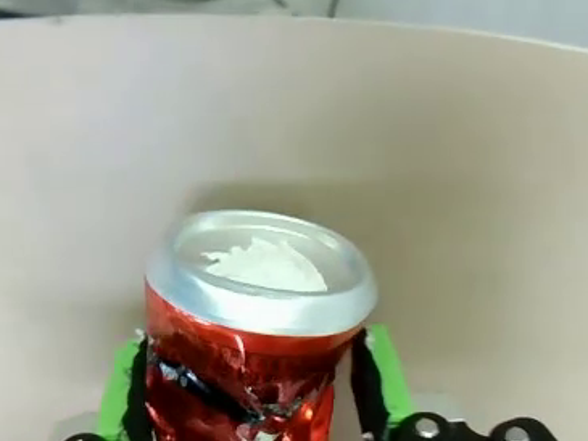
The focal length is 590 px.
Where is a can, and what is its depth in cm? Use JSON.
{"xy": [260, 298], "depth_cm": 11.4}
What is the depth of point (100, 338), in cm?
16.3
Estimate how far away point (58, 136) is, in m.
0.142
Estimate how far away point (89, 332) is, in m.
0.162
